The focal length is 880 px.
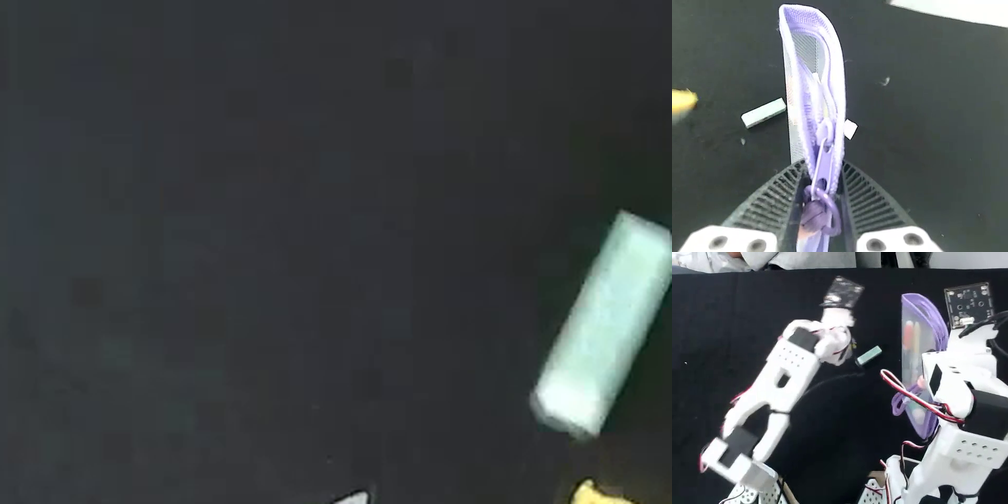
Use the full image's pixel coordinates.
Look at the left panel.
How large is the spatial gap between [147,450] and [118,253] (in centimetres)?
5.7

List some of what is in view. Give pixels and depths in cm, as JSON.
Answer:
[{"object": "mint-green eraser", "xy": [604, 325], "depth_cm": 24.0}]

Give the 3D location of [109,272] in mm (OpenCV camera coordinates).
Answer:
(-64, 6, 261)

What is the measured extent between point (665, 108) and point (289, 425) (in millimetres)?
140

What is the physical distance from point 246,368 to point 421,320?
0.166 ft

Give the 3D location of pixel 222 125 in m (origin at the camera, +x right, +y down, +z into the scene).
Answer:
(-0.033, -0.037, 0.267)

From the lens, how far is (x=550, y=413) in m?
0.236

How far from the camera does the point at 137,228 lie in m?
0.263

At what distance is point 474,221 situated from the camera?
25.0cm

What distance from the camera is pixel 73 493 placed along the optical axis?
0.820 ft

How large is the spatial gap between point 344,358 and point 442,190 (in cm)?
5.6

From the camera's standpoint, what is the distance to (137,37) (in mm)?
277

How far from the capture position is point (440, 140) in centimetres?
25.7

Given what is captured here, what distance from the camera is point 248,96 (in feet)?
0.878

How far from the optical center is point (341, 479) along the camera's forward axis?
0.239 m
